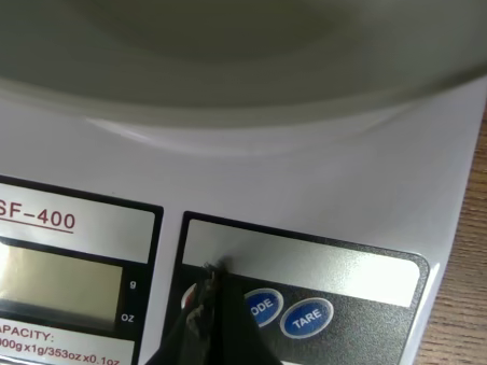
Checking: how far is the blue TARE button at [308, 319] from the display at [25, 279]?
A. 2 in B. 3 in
B
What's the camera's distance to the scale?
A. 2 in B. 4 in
B
